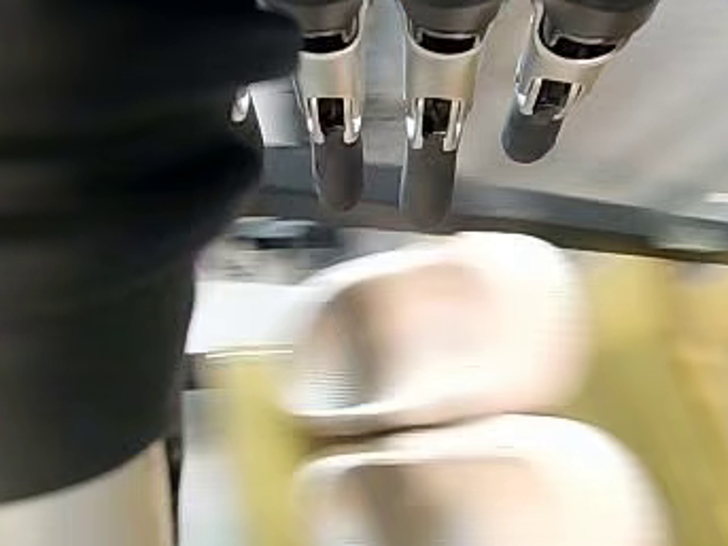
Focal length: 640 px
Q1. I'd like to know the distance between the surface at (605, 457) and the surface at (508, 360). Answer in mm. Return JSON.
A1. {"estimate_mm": 58}

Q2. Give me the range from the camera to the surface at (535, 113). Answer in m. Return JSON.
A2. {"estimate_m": 0.139}

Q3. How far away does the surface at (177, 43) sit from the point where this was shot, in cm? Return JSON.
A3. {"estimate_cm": 4.7}

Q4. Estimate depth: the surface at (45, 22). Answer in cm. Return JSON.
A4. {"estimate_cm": 4.1}

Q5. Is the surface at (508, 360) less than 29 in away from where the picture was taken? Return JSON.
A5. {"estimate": true}

